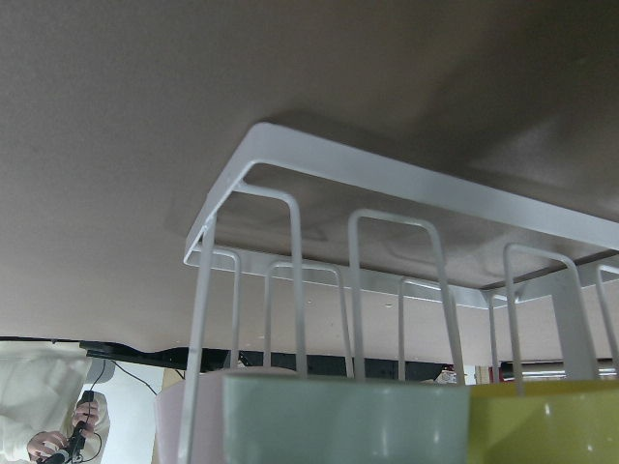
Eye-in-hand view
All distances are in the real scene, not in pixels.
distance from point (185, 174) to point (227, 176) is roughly 1 inch
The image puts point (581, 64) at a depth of 5 inches.
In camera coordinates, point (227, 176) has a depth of 7 inches.
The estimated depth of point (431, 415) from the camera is 5 inches.
